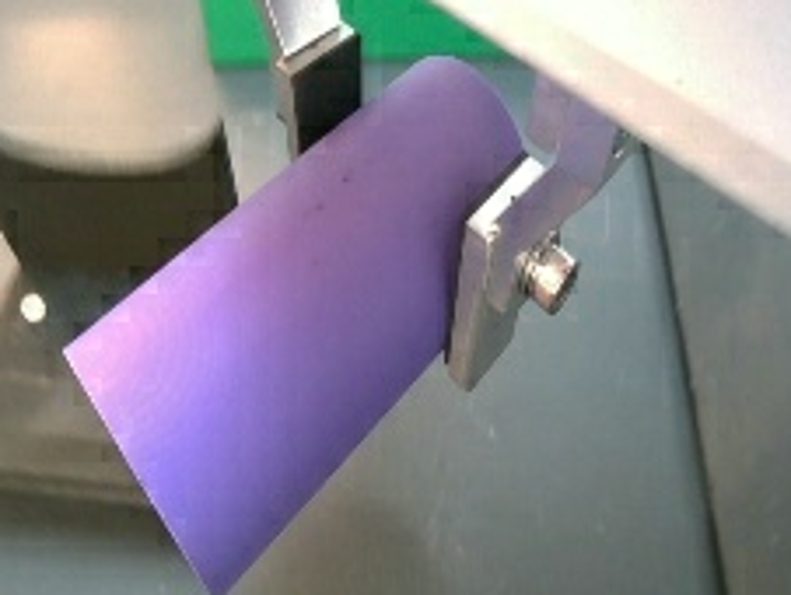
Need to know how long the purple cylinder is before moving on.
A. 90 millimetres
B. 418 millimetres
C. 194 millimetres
A. 90 millimetres
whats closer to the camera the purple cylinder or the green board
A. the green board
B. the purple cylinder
B. the purple cylinder
